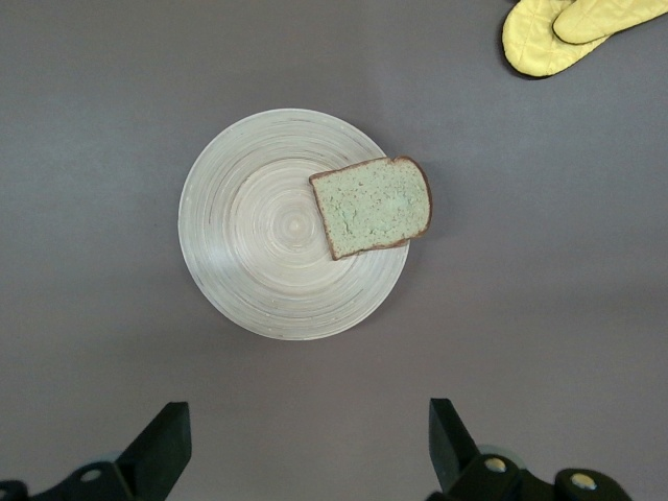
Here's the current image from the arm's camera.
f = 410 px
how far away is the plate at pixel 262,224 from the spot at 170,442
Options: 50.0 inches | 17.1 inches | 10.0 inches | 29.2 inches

17.1 inches

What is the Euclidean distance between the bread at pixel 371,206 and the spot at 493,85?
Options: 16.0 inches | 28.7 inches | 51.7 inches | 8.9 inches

8.9 inches

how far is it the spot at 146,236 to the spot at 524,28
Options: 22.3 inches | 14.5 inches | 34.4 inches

22.3 inches

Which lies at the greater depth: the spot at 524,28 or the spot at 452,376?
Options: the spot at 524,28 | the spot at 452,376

the spot at 452,376

